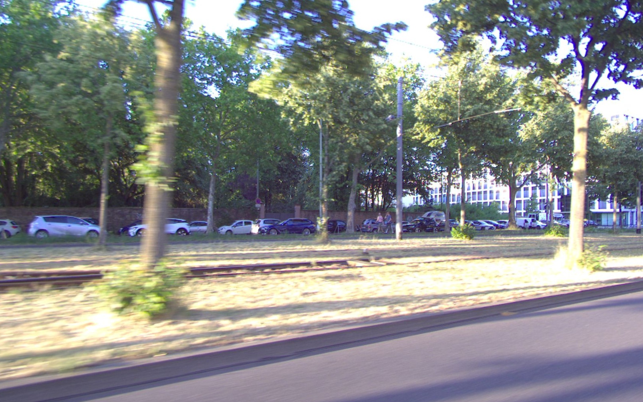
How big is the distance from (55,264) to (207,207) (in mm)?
20268

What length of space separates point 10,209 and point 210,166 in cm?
1864

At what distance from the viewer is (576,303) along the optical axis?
6512 millimetres

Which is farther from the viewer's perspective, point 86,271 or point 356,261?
point 356,261

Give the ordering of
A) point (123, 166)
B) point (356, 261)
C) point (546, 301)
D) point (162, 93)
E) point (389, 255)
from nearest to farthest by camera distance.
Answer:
point (162, 93), point (546, 301), point (356, 261), point (389, 255), point (123, 166)

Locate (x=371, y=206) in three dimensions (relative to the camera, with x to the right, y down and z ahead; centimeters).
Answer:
(710, 80, 5633)

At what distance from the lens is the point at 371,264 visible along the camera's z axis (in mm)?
10149

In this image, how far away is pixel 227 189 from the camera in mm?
65625

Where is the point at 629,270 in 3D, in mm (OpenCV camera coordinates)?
(6946, 1522, 9209)

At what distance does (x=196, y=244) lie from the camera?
14949mm

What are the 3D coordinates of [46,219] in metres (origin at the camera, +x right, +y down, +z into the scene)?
(-17.21, 1.14, 23.88)

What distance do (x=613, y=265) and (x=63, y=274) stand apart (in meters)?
13.0

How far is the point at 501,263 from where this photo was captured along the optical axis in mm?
10955

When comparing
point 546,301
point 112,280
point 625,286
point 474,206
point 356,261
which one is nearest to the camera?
point 546,301

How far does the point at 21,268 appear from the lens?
27.9 feet

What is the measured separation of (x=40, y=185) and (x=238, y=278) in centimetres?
5345

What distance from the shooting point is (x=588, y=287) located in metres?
7.54

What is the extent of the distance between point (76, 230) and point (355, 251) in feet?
66.8

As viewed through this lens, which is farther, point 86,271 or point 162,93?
point 86,271

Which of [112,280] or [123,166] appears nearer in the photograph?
[112,280]

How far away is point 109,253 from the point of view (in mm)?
11976

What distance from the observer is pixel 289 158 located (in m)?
70.4

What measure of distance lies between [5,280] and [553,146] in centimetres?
3235
